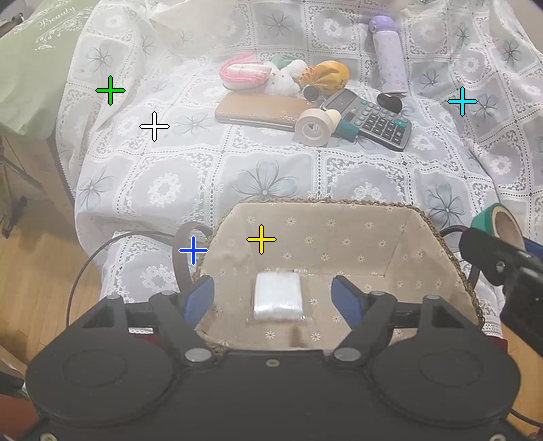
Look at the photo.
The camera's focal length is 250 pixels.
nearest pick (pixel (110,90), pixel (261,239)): pixel (261,239)
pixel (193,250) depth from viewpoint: 27.4 centimetres
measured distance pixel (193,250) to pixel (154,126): 22.0 centimetres
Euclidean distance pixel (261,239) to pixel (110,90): 40.1 centimetres
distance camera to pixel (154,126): 34.8 centimetres
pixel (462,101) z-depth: 36.6 centimetres
